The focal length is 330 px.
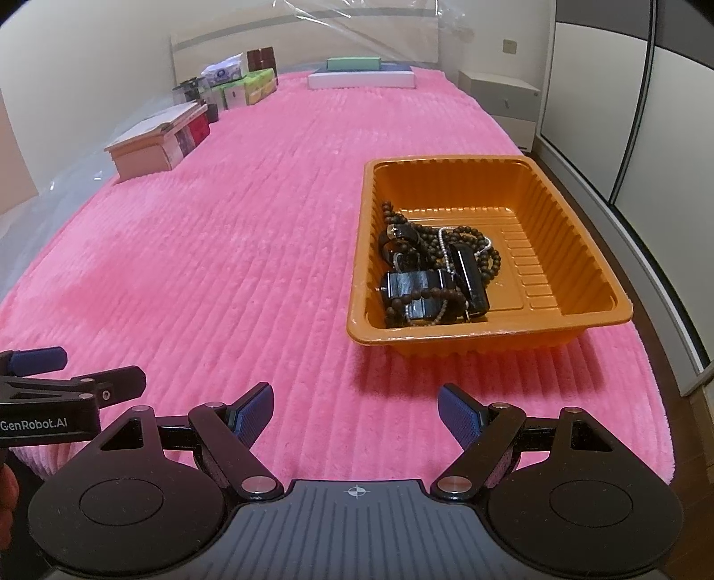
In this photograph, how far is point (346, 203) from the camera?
40.6 centimetres

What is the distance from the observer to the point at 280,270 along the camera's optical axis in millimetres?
328

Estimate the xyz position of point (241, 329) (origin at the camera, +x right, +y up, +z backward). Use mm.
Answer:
(-101, -18, -278)

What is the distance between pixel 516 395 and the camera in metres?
0.222

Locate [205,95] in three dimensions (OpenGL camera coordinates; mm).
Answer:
(-424, 592, -719)

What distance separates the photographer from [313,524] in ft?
0.152

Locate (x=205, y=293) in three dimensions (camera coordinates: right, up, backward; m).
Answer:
(-0.155, 0.015, -0.312)

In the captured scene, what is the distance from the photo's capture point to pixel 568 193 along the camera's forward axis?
139.2cm

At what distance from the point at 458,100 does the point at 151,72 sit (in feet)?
5.404

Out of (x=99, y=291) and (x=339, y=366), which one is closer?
(x=339, y=366)

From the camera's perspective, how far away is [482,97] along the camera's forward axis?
136.0 cm

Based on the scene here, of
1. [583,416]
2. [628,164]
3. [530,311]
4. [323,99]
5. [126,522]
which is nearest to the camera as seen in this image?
[126,522]

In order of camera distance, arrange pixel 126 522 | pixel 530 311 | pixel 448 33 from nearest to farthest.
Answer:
pixel 126 522
pixel 530 311
pixel 448 33

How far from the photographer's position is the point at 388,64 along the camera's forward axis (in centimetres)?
103.6

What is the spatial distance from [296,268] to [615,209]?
4.777 feet

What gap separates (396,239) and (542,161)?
1870 mm

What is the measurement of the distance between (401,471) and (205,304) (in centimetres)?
23.3

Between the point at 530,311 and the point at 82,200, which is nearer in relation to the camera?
the point at 530,311

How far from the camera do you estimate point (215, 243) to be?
37.0 centimetres

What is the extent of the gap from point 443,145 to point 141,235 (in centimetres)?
51.8

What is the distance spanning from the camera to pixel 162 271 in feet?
1.131

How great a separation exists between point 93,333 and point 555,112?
2130 mm

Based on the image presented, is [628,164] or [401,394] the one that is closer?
[401,394]
